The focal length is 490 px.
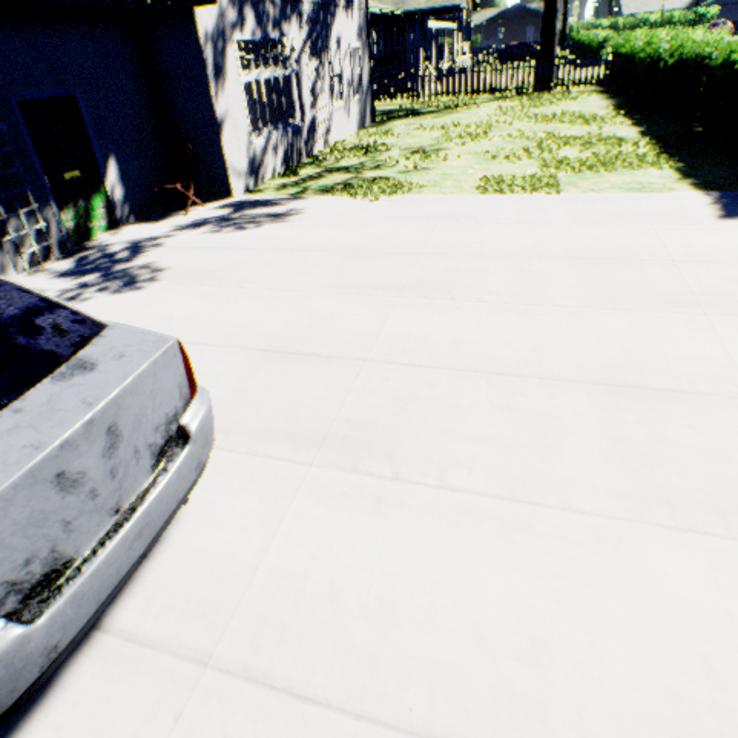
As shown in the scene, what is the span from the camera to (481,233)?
665cm

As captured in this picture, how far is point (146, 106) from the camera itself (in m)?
8.59

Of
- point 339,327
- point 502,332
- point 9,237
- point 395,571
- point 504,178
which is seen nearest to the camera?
point 395,571

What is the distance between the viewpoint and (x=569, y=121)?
13.5 m

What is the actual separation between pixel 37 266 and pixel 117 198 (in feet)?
6.46

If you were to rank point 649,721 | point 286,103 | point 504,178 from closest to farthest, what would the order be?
1. point 649,721
2. point 504,178
3. point 286,103

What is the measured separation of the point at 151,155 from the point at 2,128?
3.01 m

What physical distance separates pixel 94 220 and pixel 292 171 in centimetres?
481

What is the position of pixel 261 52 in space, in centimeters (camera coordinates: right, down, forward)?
(-237, -698, 1016)

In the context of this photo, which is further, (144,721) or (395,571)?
(395,571)

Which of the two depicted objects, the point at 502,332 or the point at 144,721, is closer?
the point at 144,721

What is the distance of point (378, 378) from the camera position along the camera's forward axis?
159 inches

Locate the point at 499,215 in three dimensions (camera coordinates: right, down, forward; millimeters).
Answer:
(1955, -2327, 7249)

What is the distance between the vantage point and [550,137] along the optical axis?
12.0 m

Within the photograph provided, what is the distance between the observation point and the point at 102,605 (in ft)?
7.23

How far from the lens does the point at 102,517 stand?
2.16 m

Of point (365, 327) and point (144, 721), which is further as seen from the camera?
point (365, 327)

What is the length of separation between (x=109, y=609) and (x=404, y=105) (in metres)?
23.5

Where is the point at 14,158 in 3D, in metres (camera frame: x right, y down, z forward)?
(-4.82, -2.86, 6.29)

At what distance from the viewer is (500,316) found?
472 cm

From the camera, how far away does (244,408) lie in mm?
3840

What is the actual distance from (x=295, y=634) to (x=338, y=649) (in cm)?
22

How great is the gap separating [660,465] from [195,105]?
9266 mm
